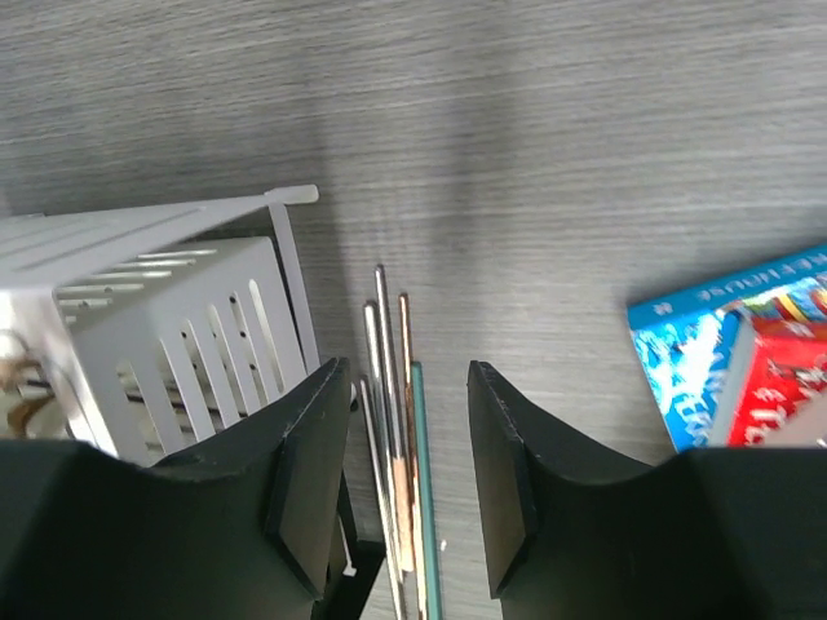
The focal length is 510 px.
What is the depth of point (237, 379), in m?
0.188
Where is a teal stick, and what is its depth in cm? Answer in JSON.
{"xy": [427, 494], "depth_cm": 27.2}
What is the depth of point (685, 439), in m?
0.195
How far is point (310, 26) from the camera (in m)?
0.197
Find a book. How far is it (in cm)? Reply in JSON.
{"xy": [779, 355], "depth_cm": 15.7}
